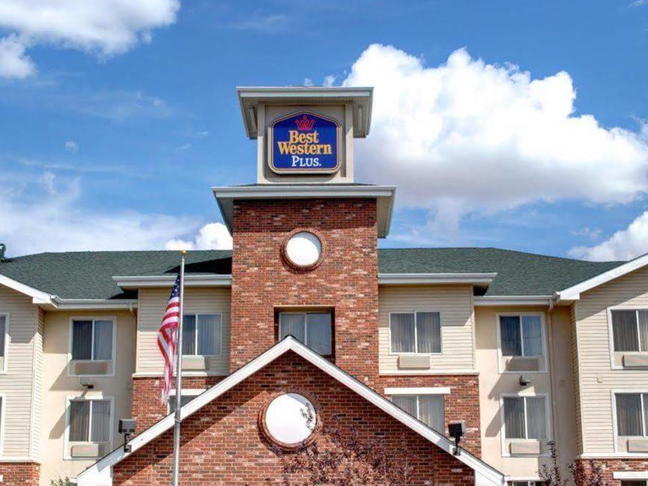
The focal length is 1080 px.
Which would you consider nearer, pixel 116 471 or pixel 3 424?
pixel 116 471

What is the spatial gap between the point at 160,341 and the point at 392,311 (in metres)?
13.1

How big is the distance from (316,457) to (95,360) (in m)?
16.9

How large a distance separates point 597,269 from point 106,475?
21878 millimetres

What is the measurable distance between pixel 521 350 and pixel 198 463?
57.2 ft

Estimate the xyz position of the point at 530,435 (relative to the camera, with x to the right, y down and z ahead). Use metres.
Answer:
(7.02, 6.58, 36.82)

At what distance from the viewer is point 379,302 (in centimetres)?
3691

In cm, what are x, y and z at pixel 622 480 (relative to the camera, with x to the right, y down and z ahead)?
(977, 779, 3539)

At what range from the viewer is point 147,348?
36.4m

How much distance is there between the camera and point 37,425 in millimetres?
36712

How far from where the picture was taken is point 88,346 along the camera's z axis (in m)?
37.7

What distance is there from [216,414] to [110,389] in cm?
1492

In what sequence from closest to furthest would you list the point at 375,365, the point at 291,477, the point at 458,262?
the point at 291,477 → the point at 375,365 → the point at 458,262

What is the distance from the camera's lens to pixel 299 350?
23.4 metres

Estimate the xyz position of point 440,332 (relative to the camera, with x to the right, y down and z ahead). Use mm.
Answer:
(3930, 3032, 36572)

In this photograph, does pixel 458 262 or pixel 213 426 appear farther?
pixel 458 262

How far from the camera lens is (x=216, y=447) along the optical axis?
2308 centimetres

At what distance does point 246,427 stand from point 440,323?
1465 cm

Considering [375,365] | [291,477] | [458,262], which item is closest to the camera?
[291,477]

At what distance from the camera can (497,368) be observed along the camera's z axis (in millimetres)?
37422

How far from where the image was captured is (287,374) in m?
23.4

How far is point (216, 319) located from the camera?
1422 inches
